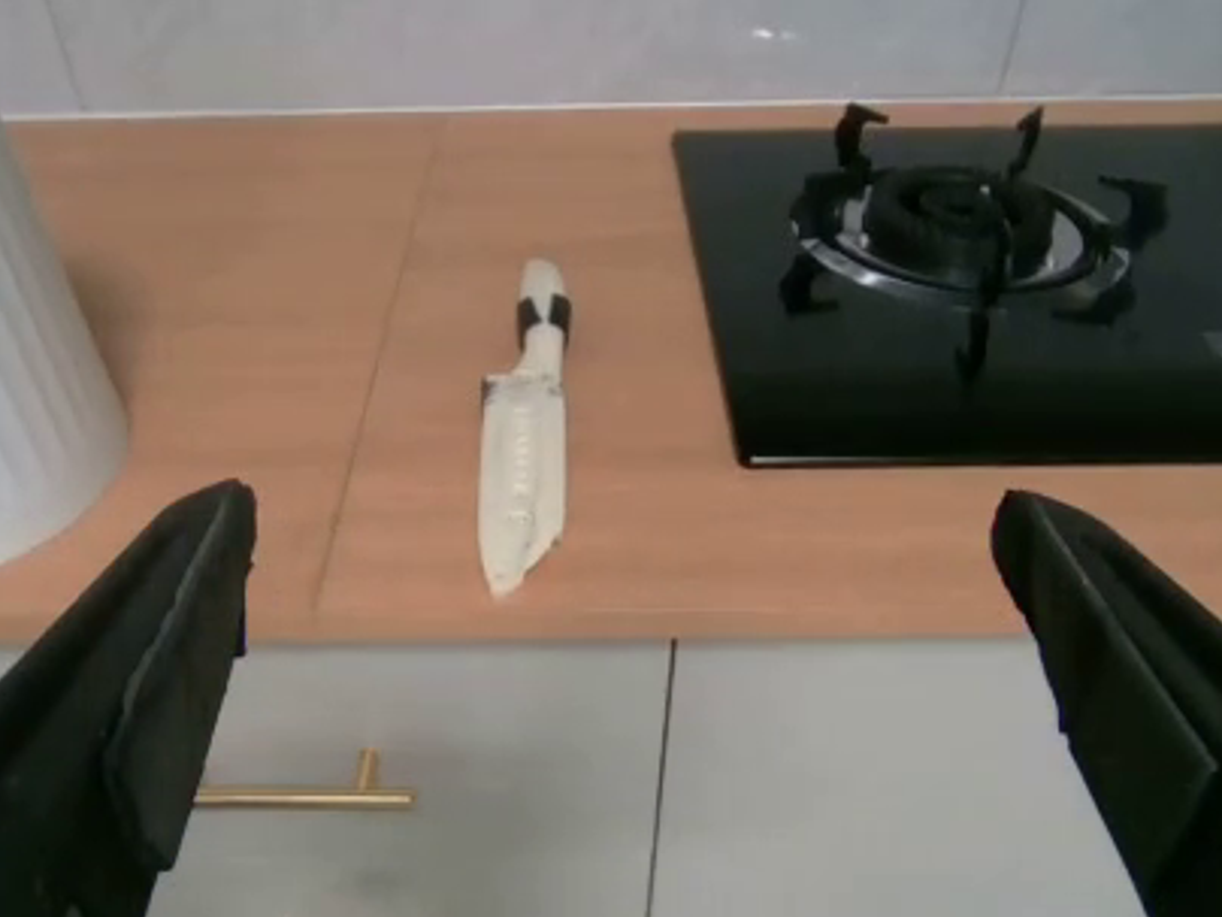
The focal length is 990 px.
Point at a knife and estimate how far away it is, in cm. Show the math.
Position in the image: (524, 434)
Edges: (481, 428), (562, 431)
Span in the image = sqrt((562 - 481)^2 + (431 - 428)^2) = 81 px
Real span: about 4.0 cm
Depth = focal length * real span / span in the image = 990 * 4.0 / 81 = 48.9 cm
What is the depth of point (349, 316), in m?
0.598
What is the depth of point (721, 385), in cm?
54.2
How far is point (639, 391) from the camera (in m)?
0.536
